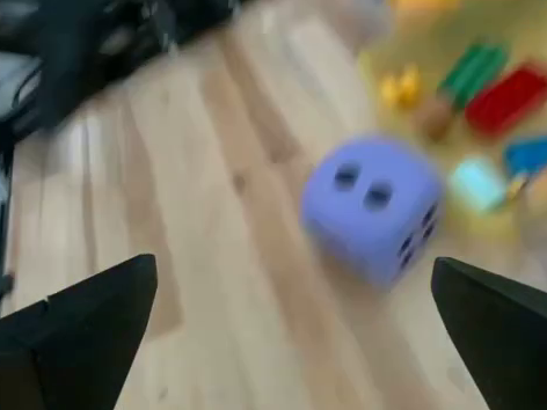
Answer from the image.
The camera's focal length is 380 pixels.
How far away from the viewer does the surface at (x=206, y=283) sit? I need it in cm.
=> I'd estimate 35 cm.
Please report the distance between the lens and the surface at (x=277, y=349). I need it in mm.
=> 304 mm or so.
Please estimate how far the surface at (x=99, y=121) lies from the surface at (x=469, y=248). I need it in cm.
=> It's about 50 cm.
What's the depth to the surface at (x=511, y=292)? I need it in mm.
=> The camera is 82 mm from the surface at (x=511, y=292).
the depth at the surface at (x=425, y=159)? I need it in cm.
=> Its depth is about 33 cm.
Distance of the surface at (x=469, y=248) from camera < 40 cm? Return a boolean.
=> True
